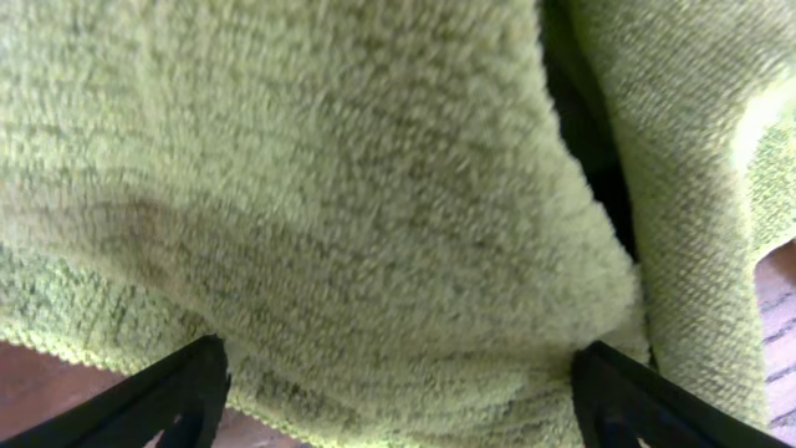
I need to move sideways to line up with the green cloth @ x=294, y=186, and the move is two centimetres to the left.
